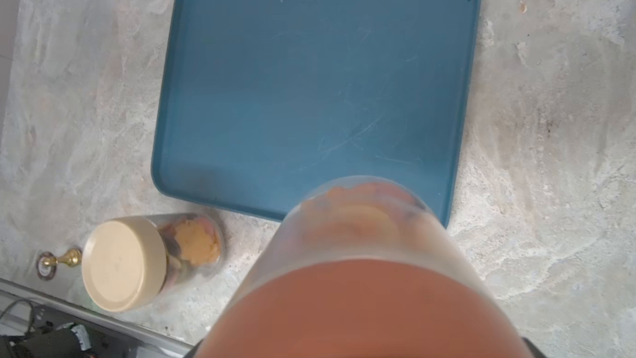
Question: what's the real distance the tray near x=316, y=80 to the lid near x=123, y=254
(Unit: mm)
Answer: 251

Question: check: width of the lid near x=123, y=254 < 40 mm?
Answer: no

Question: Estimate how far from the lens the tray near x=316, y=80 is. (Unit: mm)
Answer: 358

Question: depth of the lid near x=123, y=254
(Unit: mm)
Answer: 290

